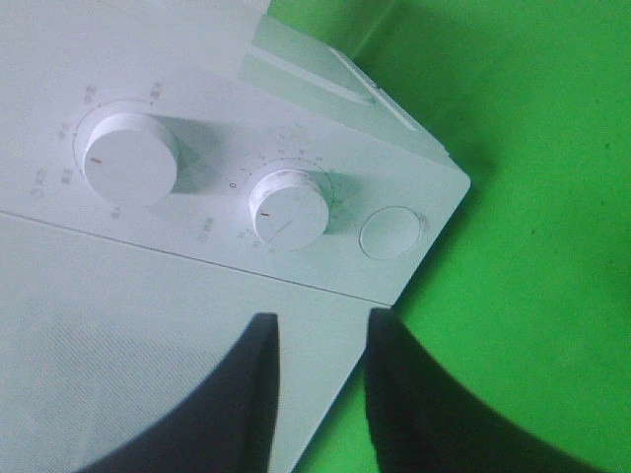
> Tell me if pixel (504, 309) is beyond 10 centimetres from the camera. Yes or no?
Yes
> is pixel (334, 22) closer than 80 centimetres to the camera
Yes or no?
Yes
> Which one is closer to the lens, pixel (409, 94) or pixel (60, 238), in this image?
Pixel (60, 238), it seems.
> Distance of pixel (127, 165) from the lens?
Pixel (127, 165) sits about 20.3 centimetres away.
> Report the depth value at pixel (623, 302).
18.6 centimetres.
> What's the distance to pixel (40, 408) from the camera position?
About 27.6 centimetres.
> Tell me the distance between pixel (40, 408) and pixel (504, 309).
About 25.3 centimetres.
